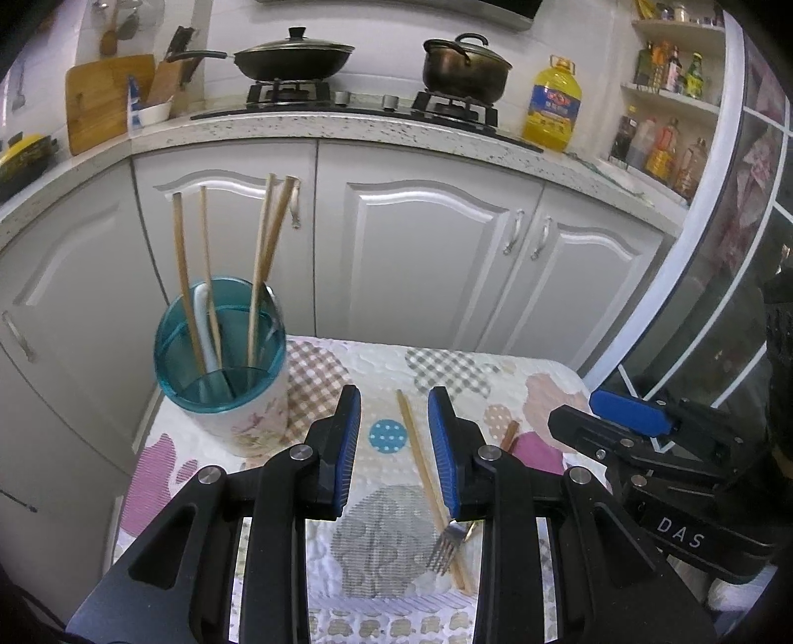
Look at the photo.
**Question:** How wide does the blue dotted circle @ (386, 434) measure?
**Answer:** 4.0 cm

